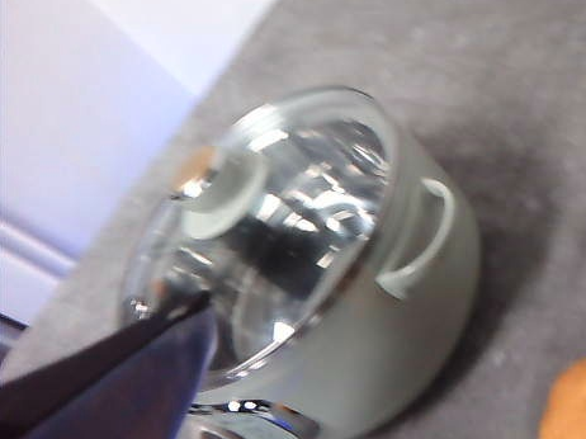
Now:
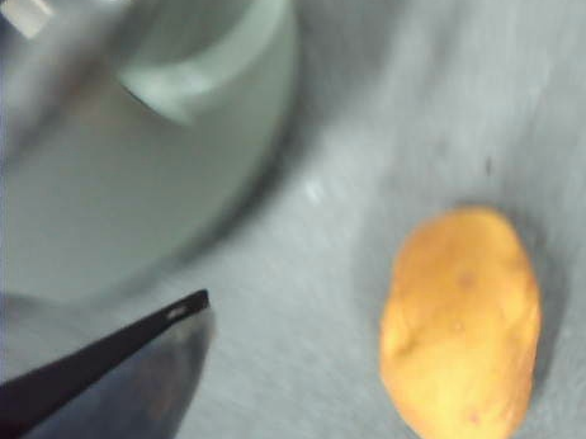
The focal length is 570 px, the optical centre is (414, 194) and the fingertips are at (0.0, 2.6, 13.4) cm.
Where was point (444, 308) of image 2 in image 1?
[576, 421]
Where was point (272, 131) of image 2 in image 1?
[464, 312]
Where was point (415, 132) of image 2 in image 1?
[570, 308]
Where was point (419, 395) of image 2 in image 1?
out of view
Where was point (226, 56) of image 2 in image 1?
[425, 254]
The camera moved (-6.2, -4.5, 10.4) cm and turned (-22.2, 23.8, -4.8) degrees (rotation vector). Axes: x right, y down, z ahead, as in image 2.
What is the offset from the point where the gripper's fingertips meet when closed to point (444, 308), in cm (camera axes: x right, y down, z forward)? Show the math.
In image 1: (576, 421)
Lens distortion: small
With the camera's turn undone = (576, 421) rotated by (22.2, -23.8, 4.8) degrees = (320, 186)
Parallax in x = 320 - 444 = -124 px
Pixels from centre = 320 - 414 = -94 px
Depth = (focal length * move right - pixels from centre * move ahead) / parallax = (570 * (-6.2) - (-94) * 10.4) / (-124) = (-3534 - (-977.6)) / (-124) = -2556.4 / (-124) = 20.6 cm
Right of the camera = (x - centre x) * depth / focal length = (444 - 414) * 20.6 / 570 = 1.1 cm
Down from the camera = (y - centre y) * depth / focal length = (308 - 194) * 20.6 / 570 = 4.1 cm
Offset = (right, down, depth) - fingertips = (1.1, 4.1, 20.6) - (0.0, 2.6, 13.4) = (1.1, 1.5, 7.2) cm
Between the fingers? no
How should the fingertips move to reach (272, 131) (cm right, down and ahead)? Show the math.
In image 1: (464, 312)
Lens distortion: small
With the camera's turn undone = (464, 312) rotated by (22.2, -23.8, 4.8) degrees = (216, 79)
Parallax in x = 216 - 272 = -56 px
Pixels from centre = 216 - 414 = -198 px
Depth = (focal length * move right - pixels from centre * move ahead) / parallax = (570 * (-6.2) - (-198) * 10.4) / (-56) = (-3534 - (-2059.2)) / (-56) = -1474.8 / (-56) = 26.3 cm
Right of the camera = (x - centre x) * depth / focal length = (272 - 414) * 26.3 / 570 = -6.6 cm
Down from the camera = (y - centre y) * depth / focal length = (131 - 194) * 26.3 / 570 = -2.9 cm
Offset = (right, down, depth) - fingertips = (-6.6, -2.9, 26.3) - (0.0, 2.6, 13.4) = (-6.6, -5.5, 12.9) cm
Between the fingers? no
